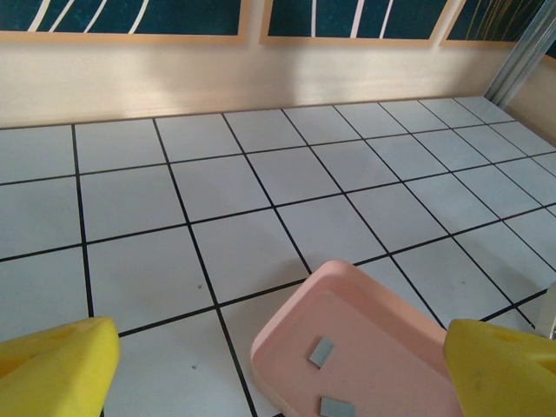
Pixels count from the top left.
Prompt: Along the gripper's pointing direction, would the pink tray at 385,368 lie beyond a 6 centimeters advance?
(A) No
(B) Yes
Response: B

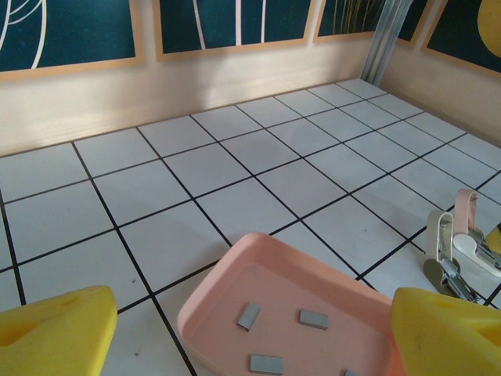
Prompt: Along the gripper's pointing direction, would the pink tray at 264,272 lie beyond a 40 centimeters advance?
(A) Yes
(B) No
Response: B

